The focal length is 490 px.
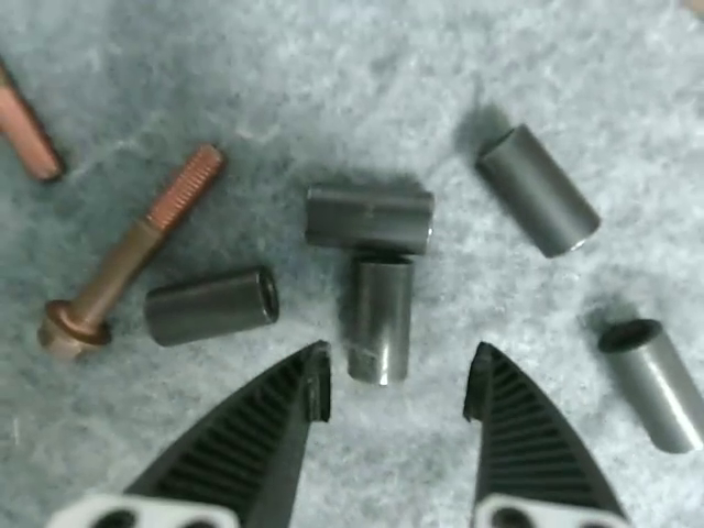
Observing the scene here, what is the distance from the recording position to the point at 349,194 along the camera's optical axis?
0.132 metres

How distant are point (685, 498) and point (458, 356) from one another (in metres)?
0.082

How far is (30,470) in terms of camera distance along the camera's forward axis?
0.157 meters

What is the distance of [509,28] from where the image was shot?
0.451 feet

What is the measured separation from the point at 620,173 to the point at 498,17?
0.055m

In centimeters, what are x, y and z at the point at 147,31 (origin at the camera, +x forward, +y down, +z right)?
(14.3, -6.7, -6.2)

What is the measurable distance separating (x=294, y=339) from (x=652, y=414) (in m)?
0.103

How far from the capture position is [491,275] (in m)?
0.145

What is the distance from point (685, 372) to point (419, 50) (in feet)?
0.373

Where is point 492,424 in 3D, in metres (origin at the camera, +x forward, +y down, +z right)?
(0.097, 0.031, 0.025)

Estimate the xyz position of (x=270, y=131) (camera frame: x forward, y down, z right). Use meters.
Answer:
(0.144, -0.039, -0.028)

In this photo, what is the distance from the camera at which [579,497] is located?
7.8 cm

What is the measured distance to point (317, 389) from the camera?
11.5 cm

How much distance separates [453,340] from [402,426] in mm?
31

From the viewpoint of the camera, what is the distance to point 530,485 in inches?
3.18

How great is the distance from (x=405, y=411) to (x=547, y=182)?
0.254 ft

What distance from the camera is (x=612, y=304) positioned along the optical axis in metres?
0.144

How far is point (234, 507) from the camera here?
7.7cm
